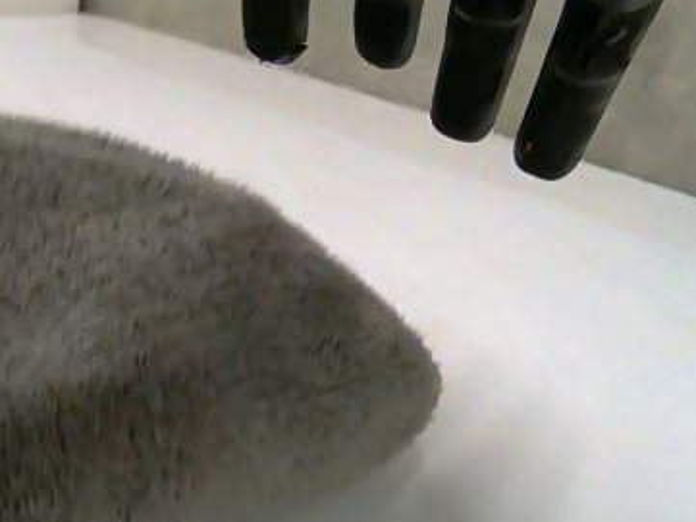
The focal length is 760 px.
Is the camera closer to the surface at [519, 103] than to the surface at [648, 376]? no
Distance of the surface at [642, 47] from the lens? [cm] around 63.2 cm
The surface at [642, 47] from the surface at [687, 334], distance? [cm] around 31.2 cm
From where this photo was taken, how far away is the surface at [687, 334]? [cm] around 39.8 cm
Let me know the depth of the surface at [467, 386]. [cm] around 30.2 cm
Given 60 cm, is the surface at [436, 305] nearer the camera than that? yes
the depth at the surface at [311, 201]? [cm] around 47.1 cm
